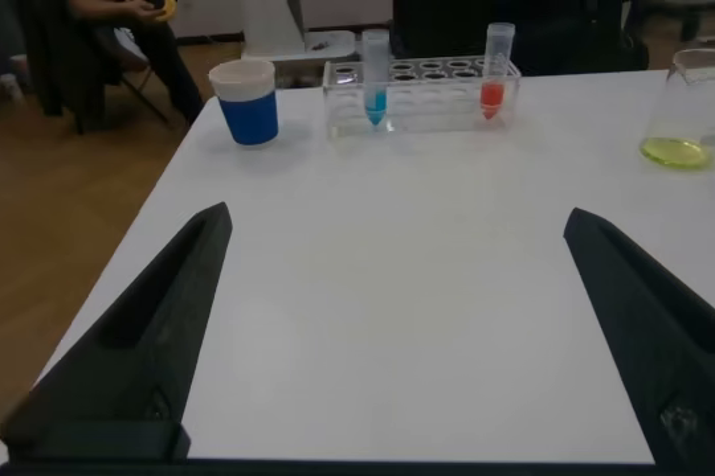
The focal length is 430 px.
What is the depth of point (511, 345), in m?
0.313
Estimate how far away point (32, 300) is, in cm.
134.9
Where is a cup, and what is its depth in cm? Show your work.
Position in the image: (254, 123)
Opposite edges: (241, 59), (246, 144)
Span in the image = sqrt((246 - 241)**2 + (144 - 59)**2) = 85 px
Actual span ~ 10.5 cm
Distance from the camera = focal length * actual span / span in the image = 430 * 10.5 / 85 = 53.1 cm
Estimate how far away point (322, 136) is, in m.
0.559
